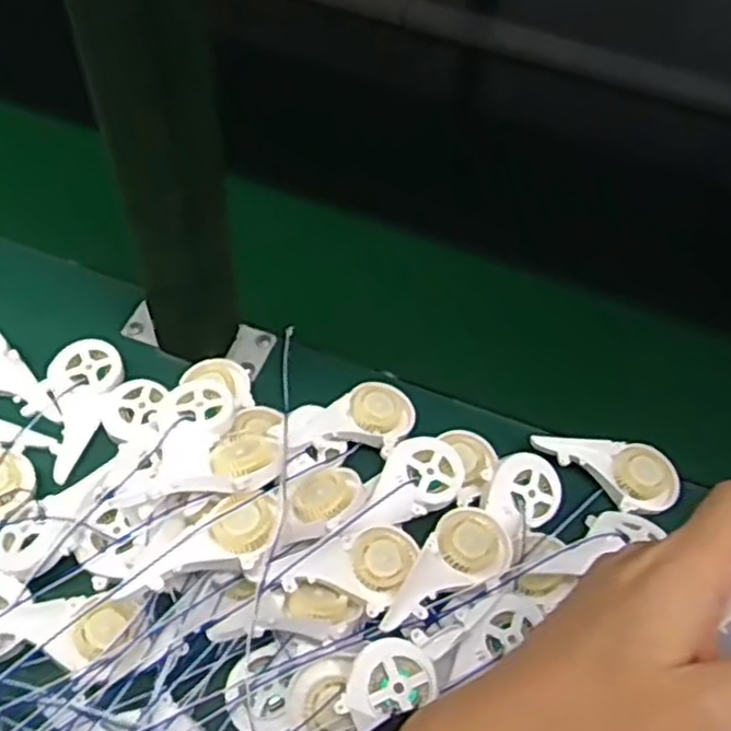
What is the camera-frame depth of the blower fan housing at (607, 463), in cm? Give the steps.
Opposite edges: (535, 449), (673, 463)
Real size across the line of sight ≈ 8.5 cm
Apparent size = √((673 − 535)² + (463 − 449)²) = 139 px
Focal length ≈ 750 px
Distance from the camera = focal length × real size ÷ apparent size = 750 × 8.5 ÷ 139 = 45.9 cm
